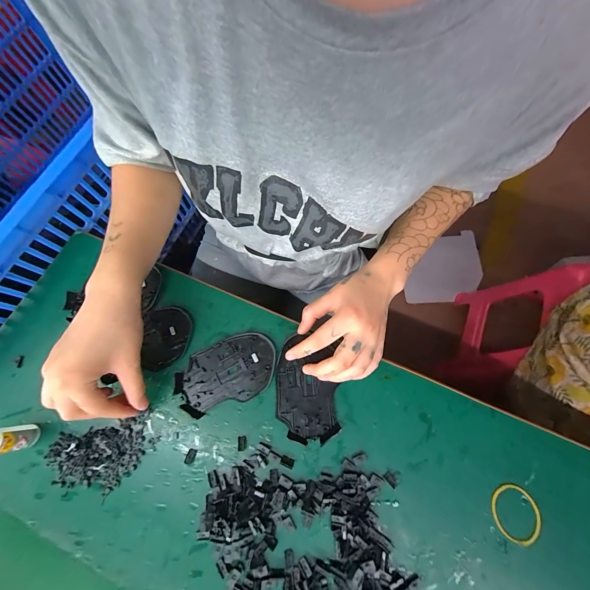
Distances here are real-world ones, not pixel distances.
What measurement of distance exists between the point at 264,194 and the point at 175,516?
33.4 cm

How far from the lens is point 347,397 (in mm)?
300

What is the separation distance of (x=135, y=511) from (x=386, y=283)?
0.36 meters

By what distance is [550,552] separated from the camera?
0.811 ft

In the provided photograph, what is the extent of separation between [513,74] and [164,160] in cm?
32.7

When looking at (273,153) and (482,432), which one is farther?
(482,432)

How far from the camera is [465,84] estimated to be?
0.16 meters

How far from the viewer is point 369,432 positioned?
289 millimetres

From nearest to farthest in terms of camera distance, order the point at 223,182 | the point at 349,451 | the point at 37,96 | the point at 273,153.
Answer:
the point at 273,153
the point at 223,182
the point at 349,451
the point at 37,96

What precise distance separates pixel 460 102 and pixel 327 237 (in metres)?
0.14

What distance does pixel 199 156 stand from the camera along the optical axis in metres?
0.22

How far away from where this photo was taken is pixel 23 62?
0.58 m

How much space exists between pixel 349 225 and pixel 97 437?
0.35m

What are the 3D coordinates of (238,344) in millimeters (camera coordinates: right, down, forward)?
(-68, 60, 318)

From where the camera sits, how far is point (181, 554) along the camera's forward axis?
0.26 m

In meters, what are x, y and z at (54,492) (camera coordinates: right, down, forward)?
(-0.252, 0.206, 0.276)

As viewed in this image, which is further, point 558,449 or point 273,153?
point 558,449

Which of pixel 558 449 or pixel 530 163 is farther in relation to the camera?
pixel 558 449

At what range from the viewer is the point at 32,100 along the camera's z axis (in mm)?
614

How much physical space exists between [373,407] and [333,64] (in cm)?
30.4

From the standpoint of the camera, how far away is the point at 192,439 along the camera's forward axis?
11.36 inches

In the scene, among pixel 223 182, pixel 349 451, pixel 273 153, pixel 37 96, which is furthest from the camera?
pixel 37 96

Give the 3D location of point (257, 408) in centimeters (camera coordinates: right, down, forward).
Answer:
(-4.2, 12.7, 29.7)
